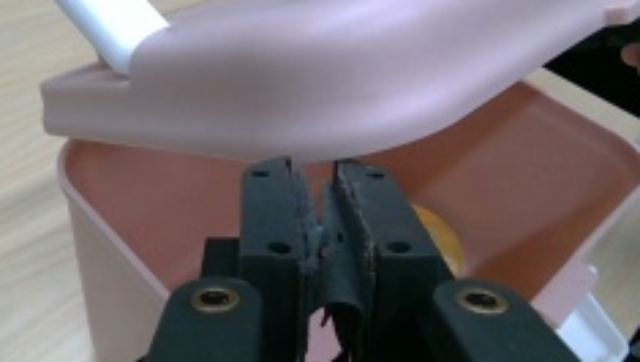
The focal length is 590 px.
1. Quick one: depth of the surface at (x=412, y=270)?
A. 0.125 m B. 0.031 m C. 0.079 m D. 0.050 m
C. 0.079 m
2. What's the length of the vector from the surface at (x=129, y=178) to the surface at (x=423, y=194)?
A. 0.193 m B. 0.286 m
A. 0.193 m
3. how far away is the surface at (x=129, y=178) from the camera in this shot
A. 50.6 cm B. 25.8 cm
B. 25.8 cm
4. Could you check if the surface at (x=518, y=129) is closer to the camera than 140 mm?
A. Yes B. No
B. No
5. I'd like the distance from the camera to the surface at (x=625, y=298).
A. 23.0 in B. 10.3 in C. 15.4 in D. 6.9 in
C. 15.4 in
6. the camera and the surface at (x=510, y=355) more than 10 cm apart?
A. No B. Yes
A. No
